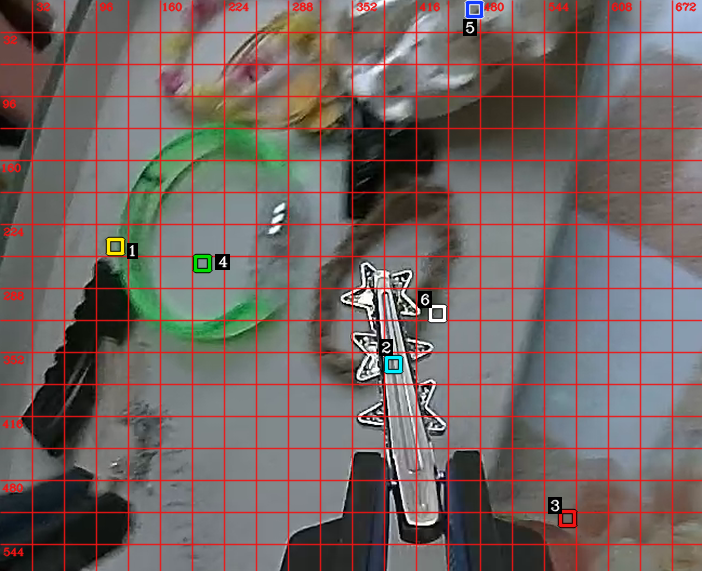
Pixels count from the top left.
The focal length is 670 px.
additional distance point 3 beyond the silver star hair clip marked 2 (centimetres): 6.0
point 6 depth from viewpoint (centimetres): 21.0
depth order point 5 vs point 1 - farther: point 1
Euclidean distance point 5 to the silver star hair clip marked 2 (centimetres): 11.5
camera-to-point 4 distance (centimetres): 24.3
